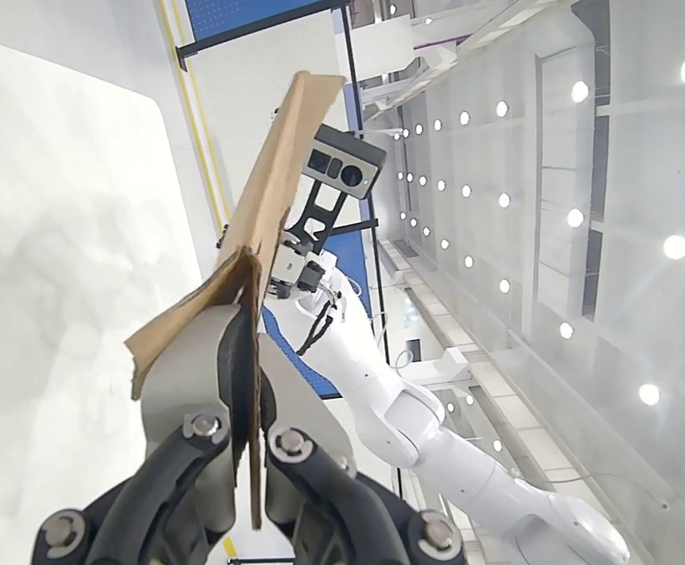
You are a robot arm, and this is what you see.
Relative to the camera, the spot at pixel x=261, y=101 sits at a depth of 2.83m.
The spot at pixel x=499, y=169 sits 5.47m from the camera.
The range from the camera to the spot at pixel x=41, y=376 is 0.24m.
Relative to the camera, the spot at pixel x=244, y=139 sits at a depth of 2.88m.
